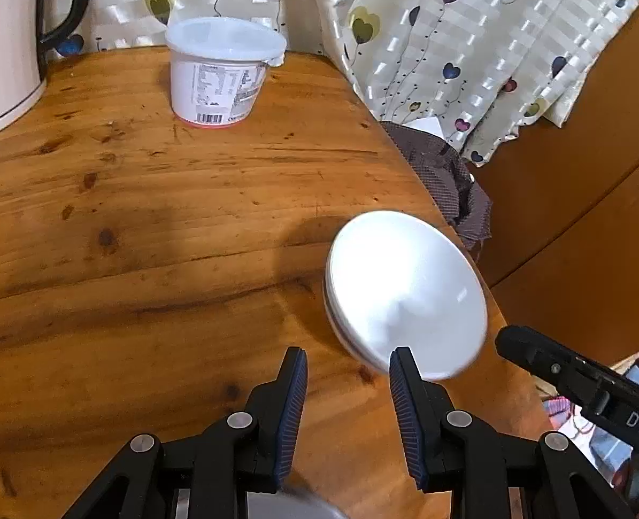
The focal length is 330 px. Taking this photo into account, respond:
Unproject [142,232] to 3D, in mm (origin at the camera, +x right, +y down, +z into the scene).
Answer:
(-130, -21, 215)

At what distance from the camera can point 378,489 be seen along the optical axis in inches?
6.66

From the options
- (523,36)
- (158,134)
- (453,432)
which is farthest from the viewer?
(523,36)

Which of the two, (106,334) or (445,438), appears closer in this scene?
(445,438)

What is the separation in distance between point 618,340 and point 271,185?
3.051ft

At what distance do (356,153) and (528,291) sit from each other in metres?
0.782

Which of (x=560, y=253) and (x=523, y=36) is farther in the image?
(x=560, y=253)

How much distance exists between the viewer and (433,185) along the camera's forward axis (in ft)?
2.108

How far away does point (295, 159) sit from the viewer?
1.018 feet

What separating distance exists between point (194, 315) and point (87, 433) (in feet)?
0.345

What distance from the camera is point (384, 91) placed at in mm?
615

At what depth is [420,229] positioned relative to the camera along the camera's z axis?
0.727 ft

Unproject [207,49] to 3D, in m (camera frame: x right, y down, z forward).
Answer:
(-0.096, -0.174, 0.220)

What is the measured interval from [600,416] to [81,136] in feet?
1.380

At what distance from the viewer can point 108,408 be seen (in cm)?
14.7

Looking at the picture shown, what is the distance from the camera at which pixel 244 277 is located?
0.735 ft

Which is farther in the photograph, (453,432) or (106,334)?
(106,334)

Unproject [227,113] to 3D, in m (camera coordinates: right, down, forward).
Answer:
(-0.090, -0.141, 0.287)

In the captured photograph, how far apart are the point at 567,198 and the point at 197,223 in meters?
0.875

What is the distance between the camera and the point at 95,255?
0.192 m

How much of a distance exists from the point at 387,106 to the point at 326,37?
364 mm

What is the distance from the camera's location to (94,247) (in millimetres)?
195

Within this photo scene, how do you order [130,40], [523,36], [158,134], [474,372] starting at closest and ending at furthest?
[474,372], [158,134], [130,40], [523,36]
